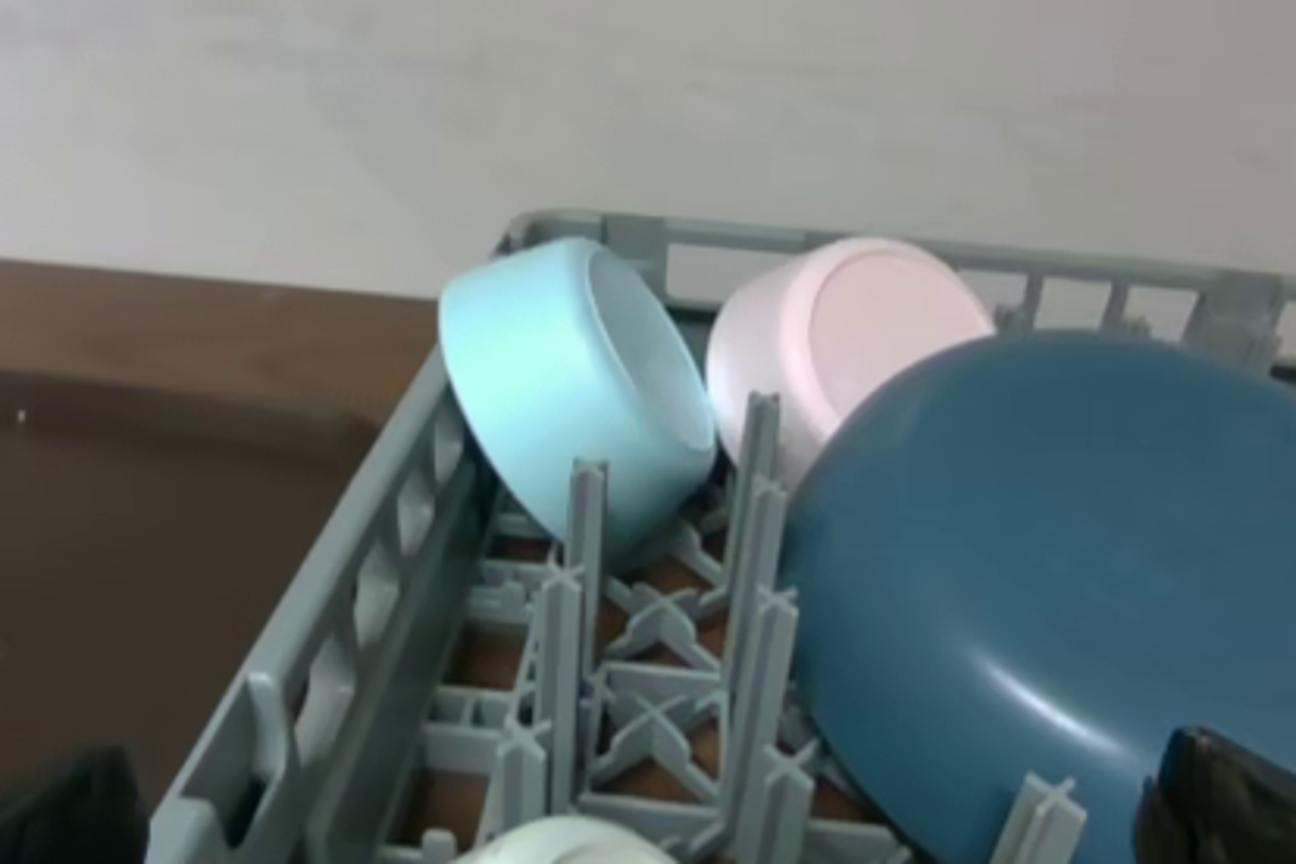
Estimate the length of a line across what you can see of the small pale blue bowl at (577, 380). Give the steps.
Actual size: about 10.7 cm
Edge pixels: (511, 254), (649, 531)
Apparent size = sqrt((649 - 511)^2 + (531 - 254)^2) = 309 px
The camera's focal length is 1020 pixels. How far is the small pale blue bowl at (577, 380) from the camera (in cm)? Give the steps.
Depth = focal length * actual size / apparent size = 1020 * 10.7 / 309 = 35.3 cm
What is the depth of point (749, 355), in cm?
37.2
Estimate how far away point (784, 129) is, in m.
0.555
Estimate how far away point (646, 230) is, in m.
0.470
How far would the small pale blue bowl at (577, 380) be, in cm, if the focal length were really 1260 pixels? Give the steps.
Depth = focal length * actual size / apparent size = 1260 * 10.7 / 309 = 43.6 cm
